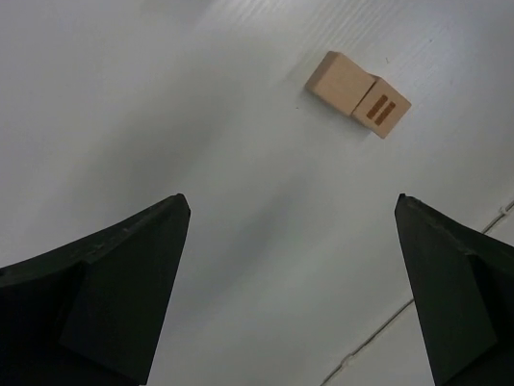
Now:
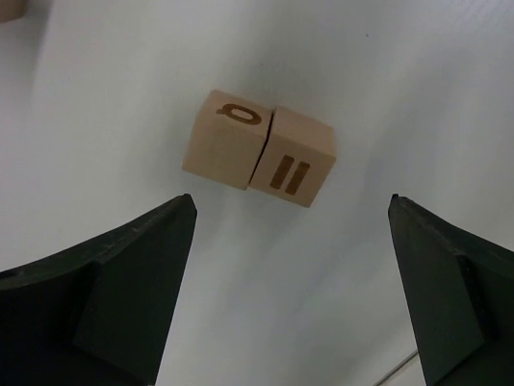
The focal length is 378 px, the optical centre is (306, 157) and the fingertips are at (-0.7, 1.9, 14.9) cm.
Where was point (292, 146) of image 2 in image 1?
[389, 89]
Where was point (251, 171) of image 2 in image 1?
[357, 103]
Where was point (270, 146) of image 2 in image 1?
[376, 87]
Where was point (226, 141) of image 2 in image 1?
[351, 76]
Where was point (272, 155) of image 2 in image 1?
[375, 93]
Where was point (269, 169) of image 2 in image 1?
[369, 103]
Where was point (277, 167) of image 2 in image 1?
[375, 102]
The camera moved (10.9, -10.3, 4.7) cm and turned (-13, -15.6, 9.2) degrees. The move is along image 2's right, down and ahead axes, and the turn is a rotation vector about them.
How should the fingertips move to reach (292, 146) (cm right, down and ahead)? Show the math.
Same point in image 1: (389, 89)
Lens distortion: small
With the camera's turn undone = (389, 89) rotated by (13, 15.6, -9.2) degrees = (496, -43)
Disparity in x = 496 - 292 = 204 px
Pixels from centre = 496 - 306 = 190 px
Depth = (focal length · move right - pixels from centre · move ahead) / disparity = (378 · 10.9 - 190 · 4.7) / 204 = (4120.2 - 893) / 204 = 3227.2 / 204 = 15.8 cm
Right of the camera = (x - centre x) · depth / focal length = (292 - 306) · 15.8 / 378 = -0.6 cm
Down from the camera = (y - centre y) · depth / focal length = (146 - 157) · 15.8 / 378 = -0.5 cm
From the fingertips = (right, down, depth) - fingertips = (-0.6, -0.5, 15.8) - (-0.7, 1.9, 14.9) = (0.1, -2.4, 0.9) cm
Is that point where the fingertips would close? no
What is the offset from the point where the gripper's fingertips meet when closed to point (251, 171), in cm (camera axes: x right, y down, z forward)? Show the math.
Same point in image 1: (357, 103)
Lens distortion: small
With the camera's turn undone = (357, 103) rotated by (13, 15.6, -9.2) degrees = (457, -15)
Disparity in x = 457 - 251 = 206 px
Pixels from centre = 457 - 306 = 151 px
Depth = (focal length · move right - pixels from centre · move ahead) / disparity = (378 · 10.9 - 151 · 4.7) / 206 = (4120.2 - 709.7) / 206 = 3410.5 / 206 = 16.6 cm
Right of the camera = (x - centre x) · depth / focal length = (251 - 306) · 16.6 / 378 = -2.4 cm
Down from the camera = (y - centre y) · depth / focal length = (171 - 157) · 16.6 / 378 = 0.6 cm
From the fingertips = (right, down, depth) - fingertips = (-2.4, 0.6, 16.6) - (-0.7, 1.9, 14.9) = (-1.7, -1.3, 1.7) cm
Is that point where the fingertips would close? no
